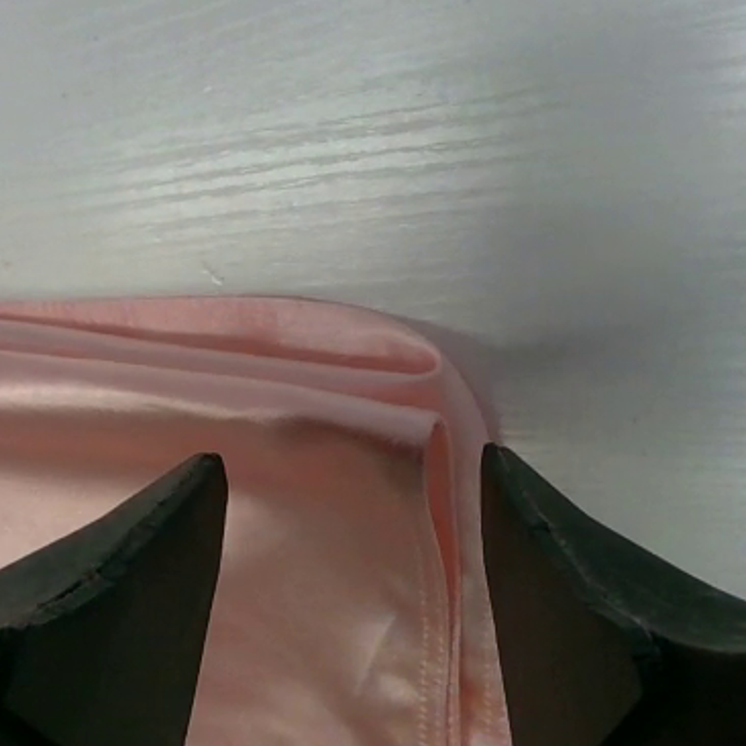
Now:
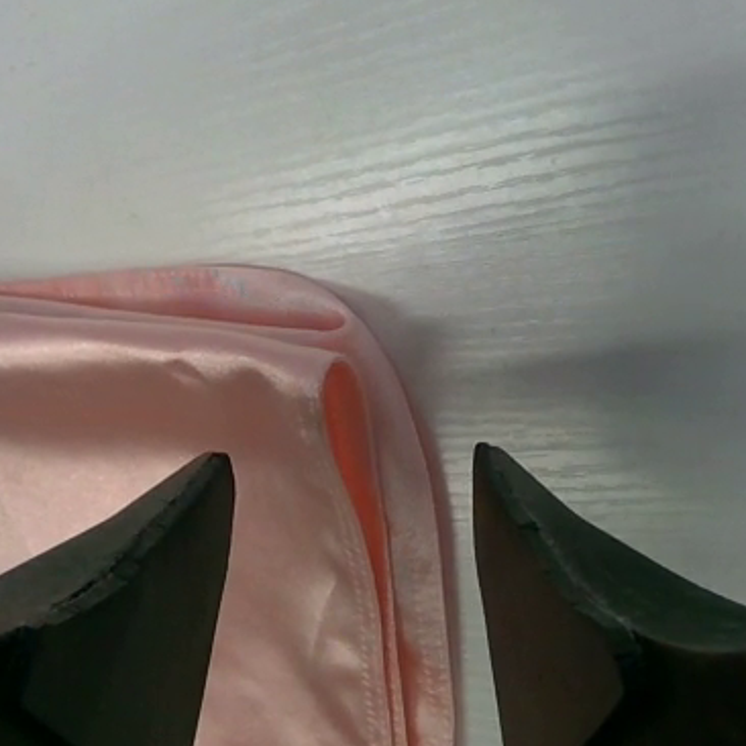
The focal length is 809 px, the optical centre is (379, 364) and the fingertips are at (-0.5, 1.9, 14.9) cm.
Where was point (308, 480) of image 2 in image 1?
[375, 520]
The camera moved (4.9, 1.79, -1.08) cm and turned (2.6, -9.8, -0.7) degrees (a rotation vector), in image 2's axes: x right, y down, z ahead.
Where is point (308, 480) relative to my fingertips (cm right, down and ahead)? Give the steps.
Match in image 1: (375, 520)
Lens distortion: small
Without the rotation = (375, 520) rotated by (-2.6, 9.8, 0.7) degrees = (513, 562)
Shift in x = 513 - 308 = 205 px
Pixels from centre = 513 - 379 = 134 px
Depth = (focal length * move right - pixels from centre * move ahead) / shift = (809 * 4.9 - 134 * (-1.08)) / 205 = (3964.1 - (-144.72)) / 205 = 4108.82 / 205 = 20.0 cm
Right of the camera = (x - centre x) * depth / focal length = (308 - 379) * 20.0 / 809 = -1.8 cm
Down from the camera = (y - centre y) * depth / focal length = (480 - 364) * 20.0 / 809 = 2.9 cm
Offset = (right, down, depth) - fingertips = (-1.8, 2.9, 20.0) - (-0.5, 1.9, 14.9) = (-1.3, 1.0, 5.1) cm
Would the fingertips close on that exact spot? no
